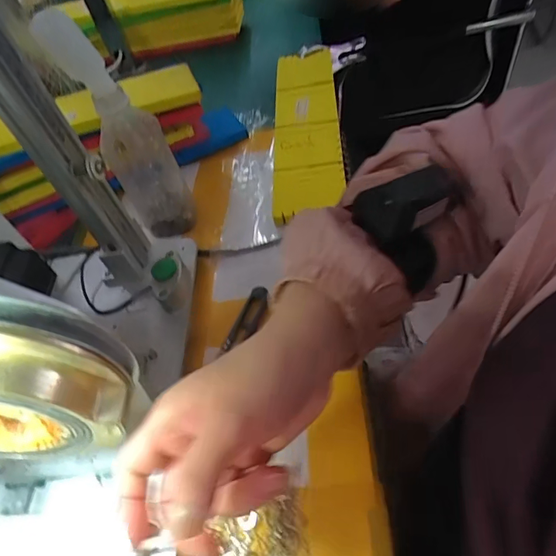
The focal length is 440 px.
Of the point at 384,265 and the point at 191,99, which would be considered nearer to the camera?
the point at 384,265

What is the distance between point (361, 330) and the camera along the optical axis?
0.248 metres

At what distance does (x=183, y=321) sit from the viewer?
15.55 inches

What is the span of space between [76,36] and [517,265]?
369 mm

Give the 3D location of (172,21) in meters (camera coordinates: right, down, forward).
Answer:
(-0.182, -0.444, 0.773)

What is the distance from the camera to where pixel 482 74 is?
1212 mm

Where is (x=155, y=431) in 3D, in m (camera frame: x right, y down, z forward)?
(-0.060, 0.075, 0.216)

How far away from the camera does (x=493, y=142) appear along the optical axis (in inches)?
10.37

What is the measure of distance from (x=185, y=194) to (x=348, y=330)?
30.4 centimetres

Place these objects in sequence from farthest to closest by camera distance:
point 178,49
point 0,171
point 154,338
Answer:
point 178,49, point 0,171, point 154,338

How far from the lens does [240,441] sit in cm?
19.1

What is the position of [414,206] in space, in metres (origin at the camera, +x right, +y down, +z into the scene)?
(0.076, -0.040, 0.247)

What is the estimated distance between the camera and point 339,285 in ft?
0.798

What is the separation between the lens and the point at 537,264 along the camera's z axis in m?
0.249

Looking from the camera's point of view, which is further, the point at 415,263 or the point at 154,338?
the point at 154,338

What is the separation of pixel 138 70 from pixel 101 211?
525 mm

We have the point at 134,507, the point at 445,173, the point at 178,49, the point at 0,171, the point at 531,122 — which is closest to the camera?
the point at 134,507

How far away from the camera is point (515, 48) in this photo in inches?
49.82

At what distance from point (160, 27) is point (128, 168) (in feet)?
1.664

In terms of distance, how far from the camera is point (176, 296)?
1.289 feet

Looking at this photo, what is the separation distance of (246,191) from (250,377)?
327mm

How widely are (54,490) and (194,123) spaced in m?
0.409
